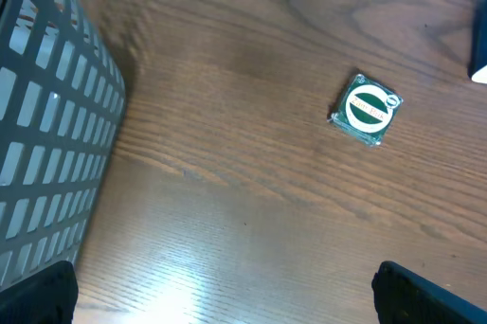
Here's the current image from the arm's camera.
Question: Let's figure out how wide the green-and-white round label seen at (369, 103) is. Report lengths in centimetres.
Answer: 5.6 centimetres

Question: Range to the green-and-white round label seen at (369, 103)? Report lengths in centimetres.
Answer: 35.8 centimetres

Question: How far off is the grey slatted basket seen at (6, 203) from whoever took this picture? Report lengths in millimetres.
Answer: 186 millimetres

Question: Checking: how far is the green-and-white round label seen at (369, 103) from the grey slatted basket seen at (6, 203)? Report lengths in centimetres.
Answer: 36.3 centimetres

